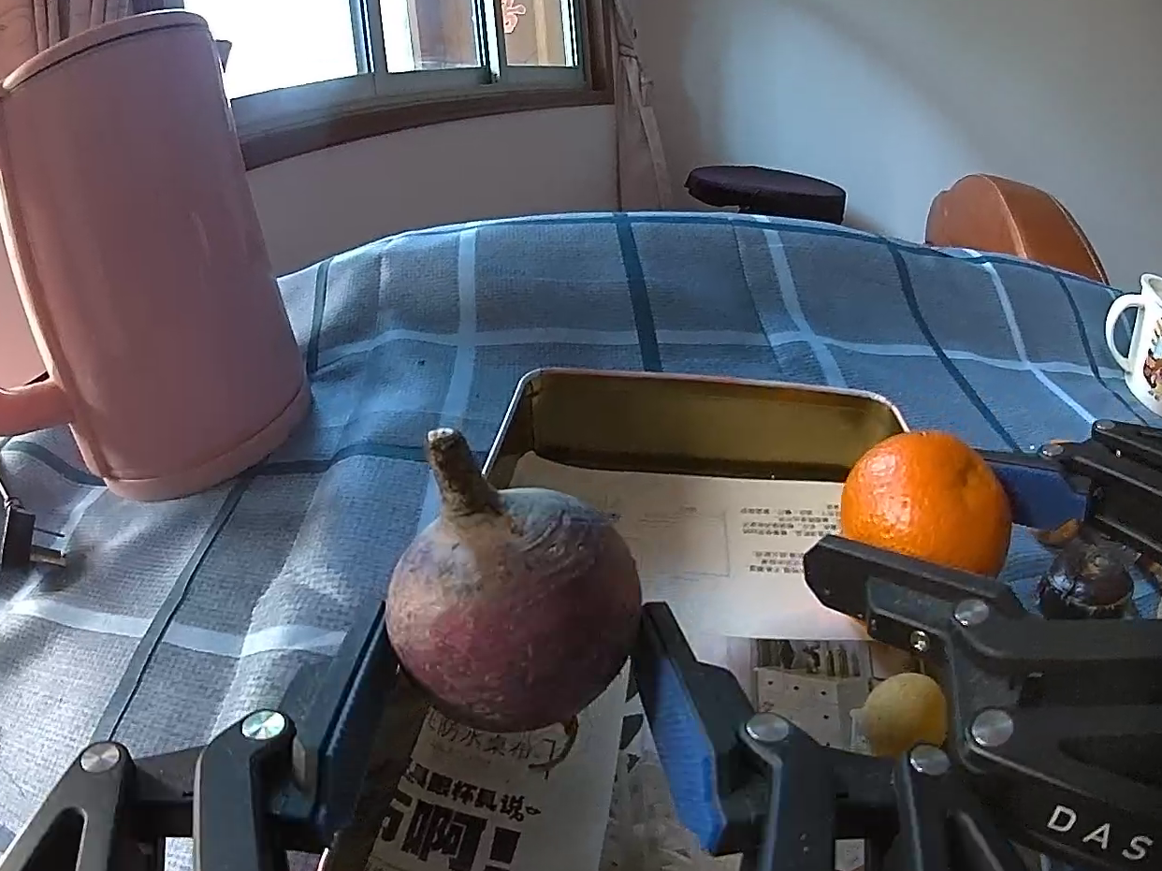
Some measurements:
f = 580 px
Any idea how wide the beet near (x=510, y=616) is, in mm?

About 45 mm.

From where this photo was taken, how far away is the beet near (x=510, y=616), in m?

About 0.090 m.

